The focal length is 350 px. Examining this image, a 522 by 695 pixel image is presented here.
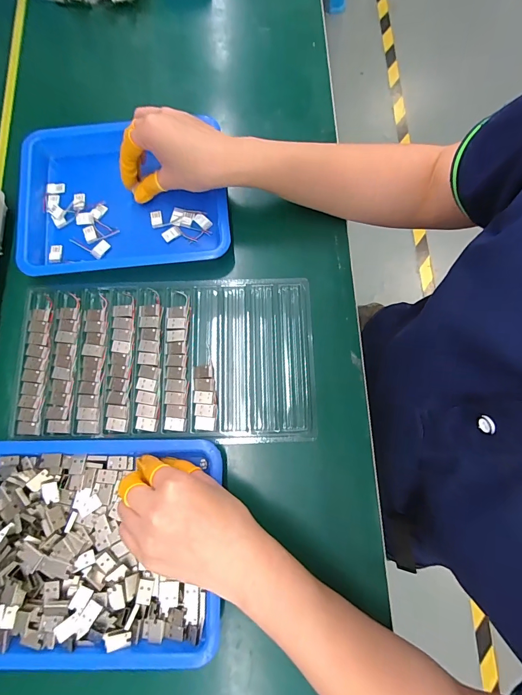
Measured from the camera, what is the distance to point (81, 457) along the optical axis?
31.6 cm

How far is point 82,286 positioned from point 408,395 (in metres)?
0.33

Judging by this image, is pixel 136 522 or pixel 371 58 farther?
pixel 371 58

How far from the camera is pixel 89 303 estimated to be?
0.36 meters

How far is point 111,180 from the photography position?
397 millimetres

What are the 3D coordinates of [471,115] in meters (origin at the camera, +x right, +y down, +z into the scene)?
(0.995, -1.101, 1.645)

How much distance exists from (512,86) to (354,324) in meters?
1.94

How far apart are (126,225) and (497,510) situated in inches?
15.92

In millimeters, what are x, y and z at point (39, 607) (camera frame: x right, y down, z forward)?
(-179, 210, 281)

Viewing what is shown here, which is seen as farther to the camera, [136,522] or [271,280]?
[271,280]

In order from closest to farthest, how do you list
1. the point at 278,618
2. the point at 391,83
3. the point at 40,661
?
the point at 278,618 → the point at 40,661 → the point at 391,83

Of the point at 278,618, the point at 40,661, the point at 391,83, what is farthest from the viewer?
the point at 391,83

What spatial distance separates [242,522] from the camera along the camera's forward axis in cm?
25.7

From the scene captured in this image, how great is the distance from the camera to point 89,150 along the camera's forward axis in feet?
1.31

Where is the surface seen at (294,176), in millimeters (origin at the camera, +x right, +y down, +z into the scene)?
(32, -163, 331)

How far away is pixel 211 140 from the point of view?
1.041ft

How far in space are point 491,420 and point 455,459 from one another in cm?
3.7

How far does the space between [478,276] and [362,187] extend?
159 millimetres

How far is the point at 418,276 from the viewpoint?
46.56 inches

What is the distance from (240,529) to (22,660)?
21.0 centimetres

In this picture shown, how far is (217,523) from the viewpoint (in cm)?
24.5

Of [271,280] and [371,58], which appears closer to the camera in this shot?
[271,280]

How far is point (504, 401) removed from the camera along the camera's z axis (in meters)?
0.19
